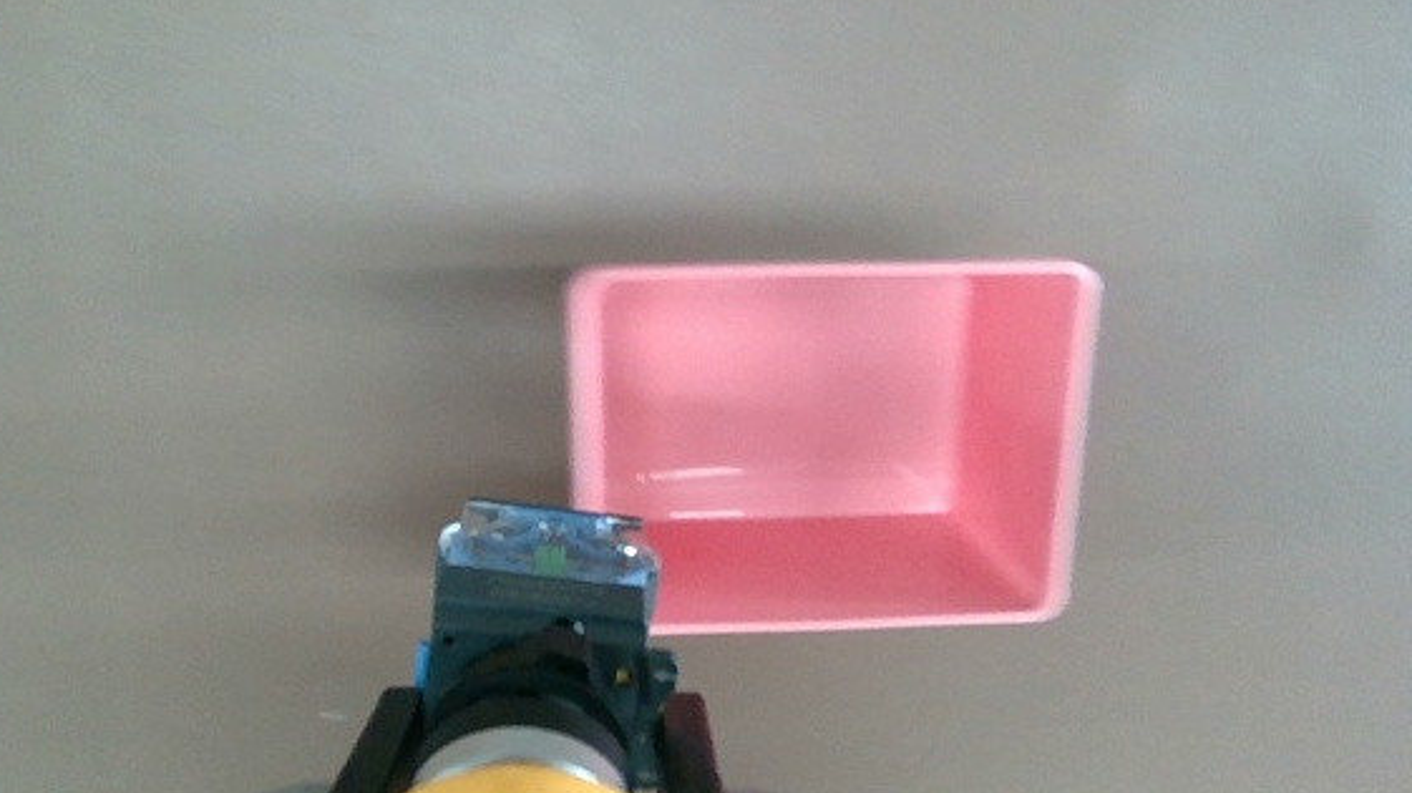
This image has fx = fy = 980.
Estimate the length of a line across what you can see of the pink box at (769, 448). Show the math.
Real size ≈ 15.7 cm
Edges: (573, 450), (1082, 445)
Size in the image = sqrt((1082 - 573)^2 + (450 - 445)^2) = 509 px
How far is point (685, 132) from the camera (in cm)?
32.8
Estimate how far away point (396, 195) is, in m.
0.329
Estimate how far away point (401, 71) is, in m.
0.320
